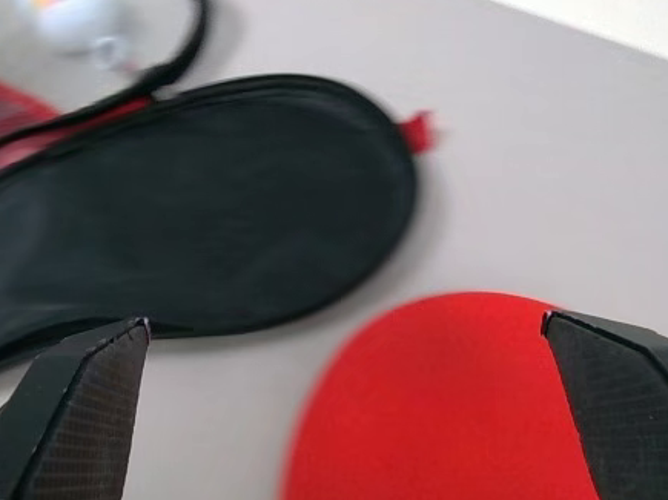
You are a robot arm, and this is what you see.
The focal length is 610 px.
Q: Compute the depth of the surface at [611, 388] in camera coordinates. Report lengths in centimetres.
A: 8.6cm from the camera.
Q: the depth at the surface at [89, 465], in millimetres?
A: Its depth is about 71mm.
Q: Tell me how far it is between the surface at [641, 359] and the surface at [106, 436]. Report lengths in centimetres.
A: 7.0cm or so.
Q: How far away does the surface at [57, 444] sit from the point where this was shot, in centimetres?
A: It's about 6.3cm away.
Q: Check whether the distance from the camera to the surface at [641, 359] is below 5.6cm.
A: no
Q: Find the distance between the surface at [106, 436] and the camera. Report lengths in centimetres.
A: The depth is 7.9cm.
